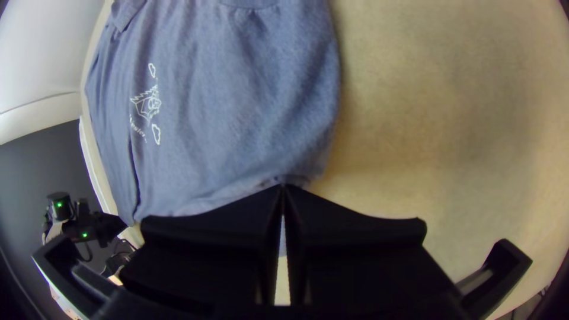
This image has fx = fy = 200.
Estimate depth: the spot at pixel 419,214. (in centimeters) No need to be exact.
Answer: 10
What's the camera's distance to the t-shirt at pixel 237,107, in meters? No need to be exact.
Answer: 0.12
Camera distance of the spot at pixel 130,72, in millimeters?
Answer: 186
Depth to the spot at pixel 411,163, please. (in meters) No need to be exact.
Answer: 0.09
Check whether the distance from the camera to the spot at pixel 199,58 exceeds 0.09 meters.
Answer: Yes
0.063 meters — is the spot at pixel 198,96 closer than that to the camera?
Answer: No
